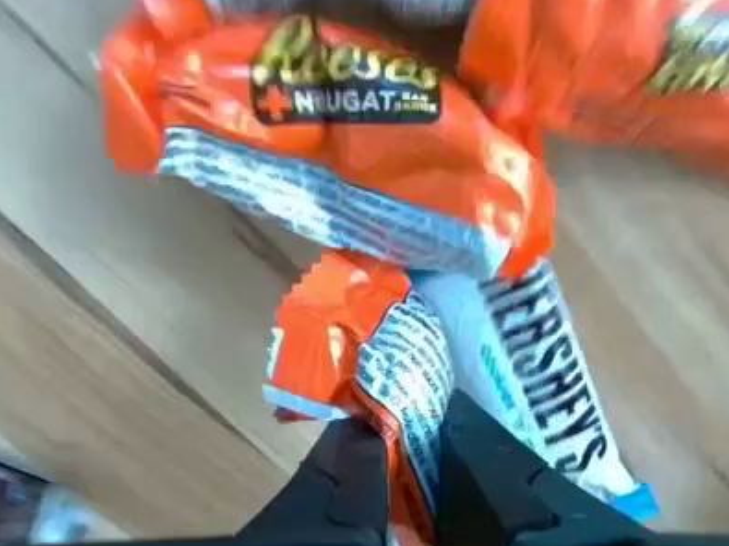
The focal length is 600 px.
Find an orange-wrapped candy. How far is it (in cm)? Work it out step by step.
Pixel: (279, 109)
Opposite edges: (103, 49), (553, 216)
Span in the image = √((553 - 103)² + (216 - 49)²) = 480 px
Actual span ≈ 7.6 cm
Depth = focal length · actual span / span in the image = 600 · 7.6 / 480 = 9.5 cm
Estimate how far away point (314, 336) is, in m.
0.09
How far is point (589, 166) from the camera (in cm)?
12.3
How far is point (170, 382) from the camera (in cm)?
13.9
